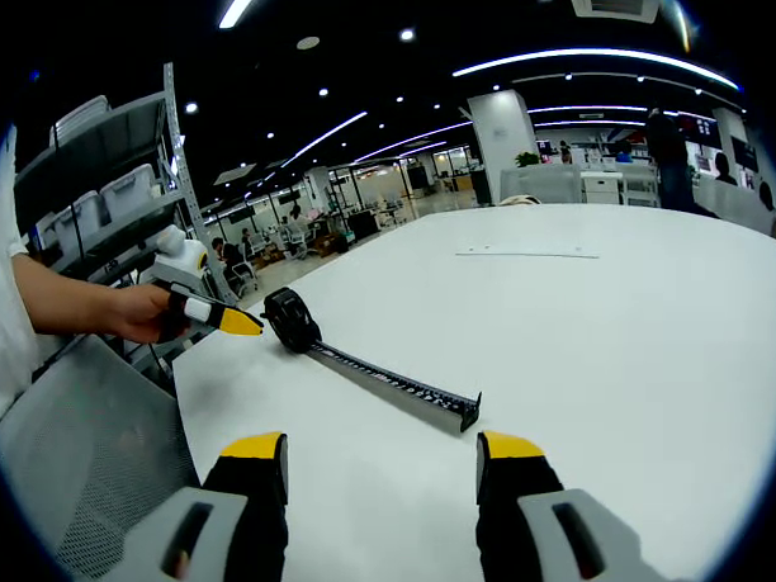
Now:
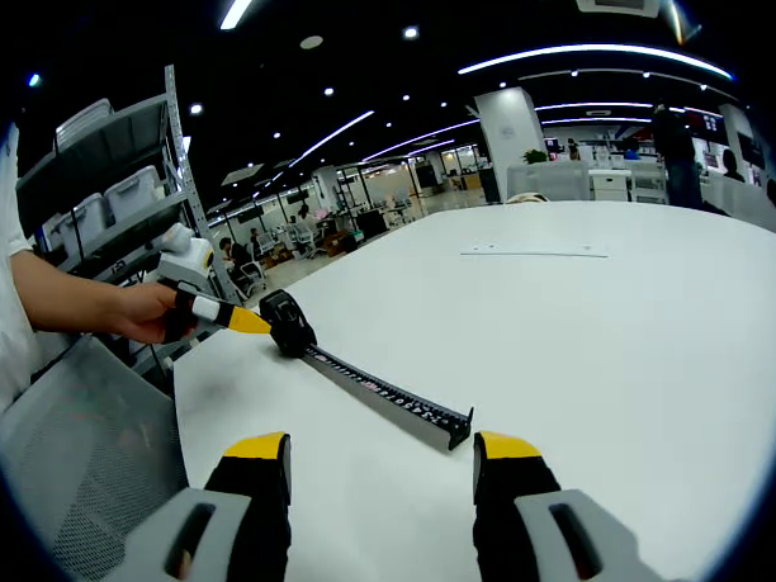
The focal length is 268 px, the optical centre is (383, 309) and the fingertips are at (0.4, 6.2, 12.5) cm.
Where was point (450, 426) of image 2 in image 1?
[461, 410]
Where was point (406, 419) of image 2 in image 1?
[416, 406]
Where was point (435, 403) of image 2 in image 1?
[445, 391]
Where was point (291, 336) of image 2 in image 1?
[296, 333]
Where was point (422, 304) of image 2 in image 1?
[423, 302]
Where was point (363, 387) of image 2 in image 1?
[373, 379]
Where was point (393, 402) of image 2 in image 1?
[404, 391]
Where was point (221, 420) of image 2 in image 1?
[224, 417]
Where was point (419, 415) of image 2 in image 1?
[430, 402]
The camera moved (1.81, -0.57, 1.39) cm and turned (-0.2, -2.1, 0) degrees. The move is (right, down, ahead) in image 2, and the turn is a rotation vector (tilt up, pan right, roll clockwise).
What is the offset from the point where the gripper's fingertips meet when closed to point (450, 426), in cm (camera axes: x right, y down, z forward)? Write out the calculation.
In image 1: (461, 410)
Lens distortion: small
Without the rotation = (461, 410) rotated by (0.2, 2.1, 0) degrees = (472, 410)
Shift in x = 472 − 450 = 22 px
Pixels from centre = 472 − 383 = 89 px
Depth = (focal length × move right − pixels from centre × move ahead) ÷ shift = (268 × 1.81 − 89 × 1.39) ÷ 22 = (485.08 − 123.71) ÷ 22 = 361.37 ÷ 22 = 16.4 cm
Right of the camera ≈ 4.5 cm
Down from the camera ≈ 7.9 cm
Offset = (right, down, depth) − fingertips = (4.5, 7.9, 16.4) − (0.4, 6.2, 12.5) = (4.1, 1.7, 3.9) cm
If I closed now, would that point be between the fingertips? no
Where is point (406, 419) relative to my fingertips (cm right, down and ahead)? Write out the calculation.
In image 1: (416, 406)
Lens distortion: small
Without the rotation = (416, 406) rotated by (0.2, 2.1, 0) degrees = (426, 405)
Shift in x = 426 − 406 = 20 px
Pixels from centre = 426 − 383 = 43 px
Depth = (focal length × move right − pixels from centre × move ahead) ÷ shift = (268 × 1.81 − 43 × 1.39) ÷ 20 = (485.08 − 59.77) ÷ 20 = 425.31 ÷ 20 = 21.3 cm
Right of the camera ≈ 1.9 cm
Down from the camera ≈ 9.3 cm
Offset = (right, down, depth) − fingertips = (1.9, 9.3, 21.3) − (0.4, 6.2, 12.5) = (1.5, 3.1, 8.8) cm
If I closed now, would that point be between the fingertips? no
